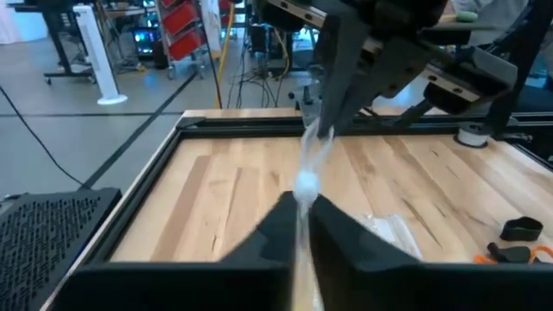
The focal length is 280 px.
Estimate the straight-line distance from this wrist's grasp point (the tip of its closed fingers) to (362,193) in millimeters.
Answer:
391

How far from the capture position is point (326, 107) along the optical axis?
0.194 meters

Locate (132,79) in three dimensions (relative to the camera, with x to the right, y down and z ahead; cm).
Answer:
(-210.9, -114.4, 401.3)

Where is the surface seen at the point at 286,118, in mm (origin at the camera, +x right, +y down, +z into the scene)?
(19, -100, 708)

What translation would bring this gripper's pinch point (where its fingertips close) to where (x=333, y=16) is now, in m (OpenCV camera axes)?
(0.029, -0.120, 0.089)

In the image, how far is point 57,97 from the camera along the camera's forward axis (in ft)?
11.094

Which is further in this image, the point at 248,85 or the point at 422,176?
the point at 248,85

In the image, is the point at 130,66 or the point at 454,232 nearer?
the point at 454,232

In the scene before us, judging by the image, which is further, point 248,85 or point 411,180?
point 248,85

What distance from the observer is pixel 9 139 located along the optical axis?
2395 millimetres

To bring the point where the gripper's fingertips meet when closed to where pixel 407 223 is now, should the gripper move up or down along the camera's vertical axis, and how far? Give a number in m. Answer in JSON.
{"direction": "down", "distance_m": 0.077}

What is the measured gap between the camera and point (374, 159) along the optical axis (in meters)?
0.567

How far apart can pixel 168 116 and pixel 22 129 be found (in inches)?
51.98

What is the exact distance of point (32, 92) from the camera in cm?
352.7

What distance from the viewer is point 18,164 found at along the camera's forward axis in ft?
6.697

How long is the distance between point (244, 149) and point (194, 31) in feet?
11.747

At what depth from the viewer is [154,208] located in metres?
0.448

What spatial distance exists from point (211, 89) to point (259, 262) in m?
3.714

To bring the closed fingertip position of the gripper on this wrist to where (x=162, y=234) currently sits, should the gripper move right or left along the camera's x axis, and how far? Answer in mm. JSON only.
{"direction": "left", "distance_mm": 177}

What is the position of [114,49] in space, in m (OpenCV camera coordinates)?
(-2.336, -1.545, 3.943)

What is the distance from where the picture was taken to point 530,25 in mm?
543

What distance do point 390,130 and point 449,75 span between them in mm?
480

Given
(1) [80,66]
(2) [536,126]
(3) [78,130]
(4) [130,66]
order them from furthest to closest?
1. (4) [130,66]
2. (1) [80,66]
3. (3) [78,130]
4. (2) [536,126]

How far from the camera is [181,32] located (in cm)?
361.8

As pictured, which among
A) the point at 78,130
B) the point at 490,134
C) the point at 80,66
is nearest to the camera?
the point at 490,134

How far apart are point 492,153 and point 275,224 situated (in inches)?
26.61

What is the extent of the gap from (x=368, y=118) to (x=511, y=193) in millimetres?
320
